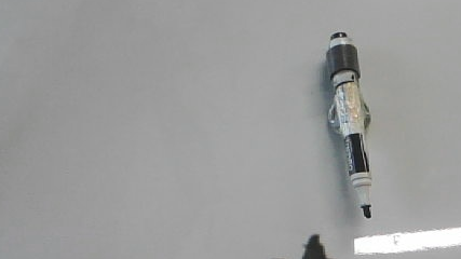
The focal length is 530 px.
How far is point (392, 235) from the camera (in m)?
0.374
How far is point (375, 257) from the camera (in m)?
0.371
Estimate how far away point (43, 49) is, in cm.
42.0
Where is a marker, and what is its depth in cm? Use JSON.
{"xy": [349, 113], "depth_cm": 37.0}
